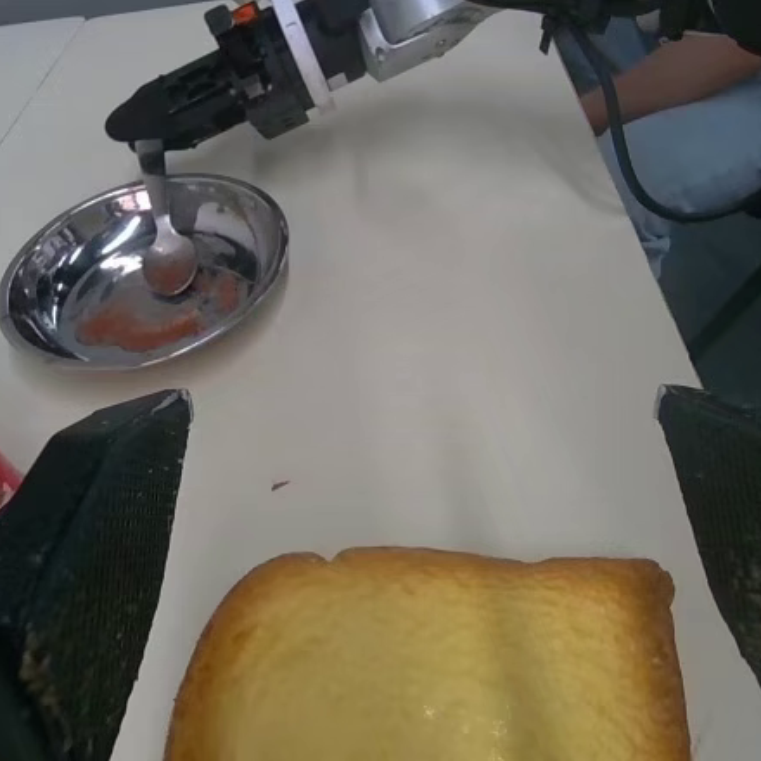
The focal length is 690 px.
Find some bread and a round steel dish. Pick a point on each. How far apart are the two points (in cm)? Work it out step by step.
Bread: pixel (377, 652), depth ≈ 19.0 cm
Round steel dish: pixel (78, 306), depth ≈ 33.7 cm
Difference in the image plane ≈ 18.1 cm
Depth difference = 33.7 - 19.0 = 14.7 cm
Distance = √(difference in the image plane² + depth difference²) = √(18.1² + 14.7²) = 23.3 cm
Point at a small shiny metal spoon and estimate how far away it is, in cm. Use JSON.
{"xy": [170, 263], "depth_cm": 34.8}
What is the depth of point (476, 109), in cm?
41.8
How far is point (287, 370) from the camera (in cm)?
29.3
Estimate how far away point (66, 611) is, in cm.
6.1
